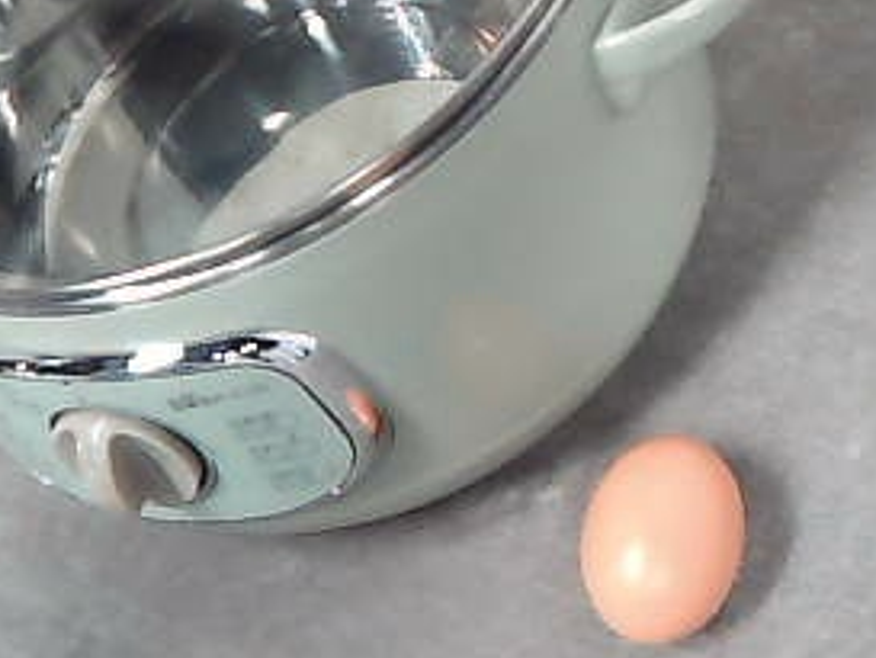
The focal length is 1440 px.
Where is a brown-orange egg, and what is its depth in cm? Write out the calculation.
Pixel: (662, 544)
Edge pixels: (664, 438), (664, 640)
Span in pixels = 640 - 438 = 202 px
Physical span ~ 5.5 cm
Depth = focal length * physical span / span in pixels = 1440 * 5.5 / 202 = 39.2 cm
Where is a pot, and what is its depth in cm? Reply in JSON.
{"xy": [248, 94], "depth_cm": 49.3}
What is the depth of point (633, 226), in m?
0.38
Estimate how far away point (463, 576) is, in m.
0.42
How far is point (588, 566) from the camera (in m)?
0.39
